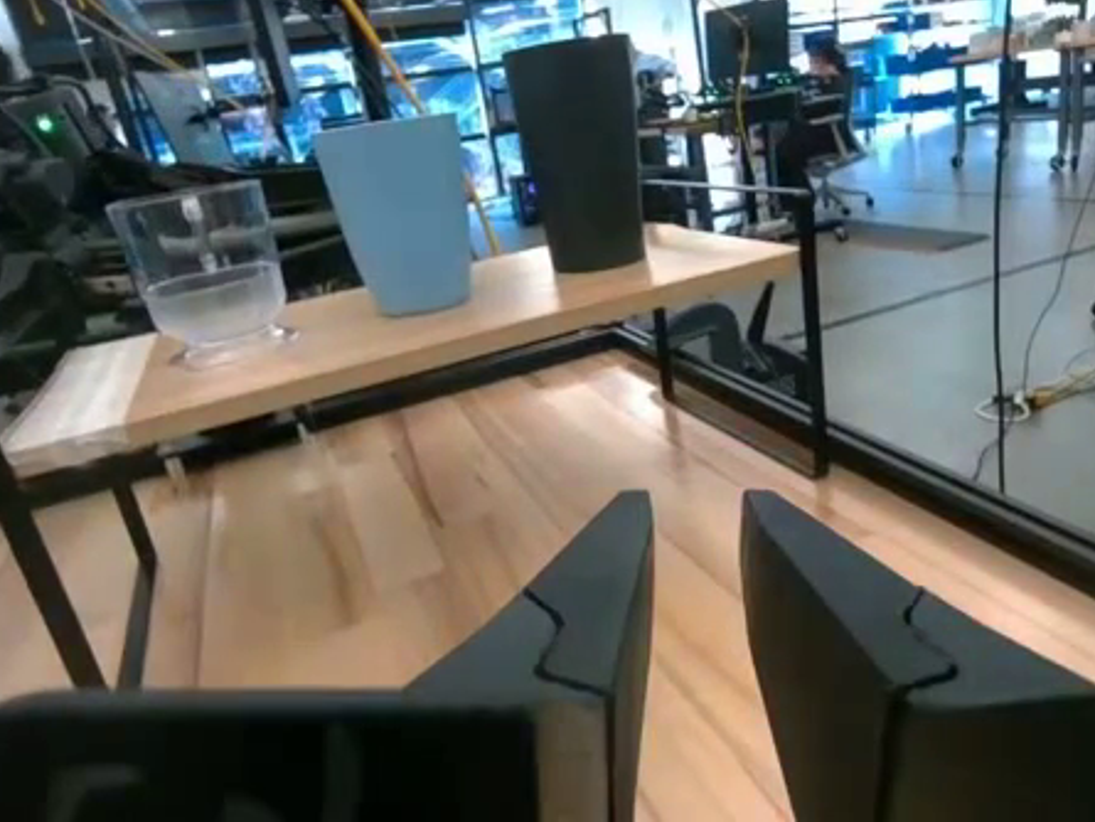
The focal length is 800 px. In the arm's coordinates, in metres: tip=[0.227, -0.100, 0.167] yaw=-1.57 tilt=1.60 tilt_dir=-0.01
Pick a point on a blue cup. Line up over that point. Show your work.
Blue cup: at (387, 158)
Spot straight below the gripper: below the image
Gap right in the image ≈ -0.132 m
Gap up in the image ≈ 0.328 m
Image right, in the arm's axes = (cos(yaw), sin(yaw)) = (cos(-1.57), sin(-1.57)) = (0.001, -1.000)
Image up, in the arm's axes = (-sin(yaw), cos(yaw)) = (1.000, 0.001)
Move = gap right × image right + gap up × image up = -0.132 × (0.001, -1.000) + 0.328 × (1.000, 0.001) = (0.328, 0.132) m
Goal = tip + move = (0.227, -0.100) + (0.328, 0.132) = (0.555, 0.032) m
Length of the move = √(0.328² + 0.132²) = 0.354 m
Already lined up (within 0.02 m)? 0.354 ≥ 0.02, so no
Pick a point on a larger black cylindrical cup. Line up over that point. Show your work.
Larger black cylindrical cup: at (569, 75)
Spot straight below the gripper: below the image
Gap right in the image ≈ -0.036 m
Gap up in the image ≈ 0.383 m
Image right, in the arm's axes = (cos(yaw), sin(yaw)) = (cos(-1.57), sin(-1.57)) = (0.001, -1.000)
Image up, in the arm's axes = (-sin(yaw), cos(yaw)) = (1.000, 0.001)
Move = gap right × image right + gap up × image up = -0.036 × (0.001, -1.000) + 0.383 × (1.000, 0.001) = (0.383, 0.036) m
Goal = tip + move = (0.227, -0.100) + (0.383, 0.036) = (0.610, -0.064) m
Length of the move = √(0.383² + 0.036²) = 0.385 m
Already lined up (within 0.02 m)? 0.385 ≥ 0.02, so no
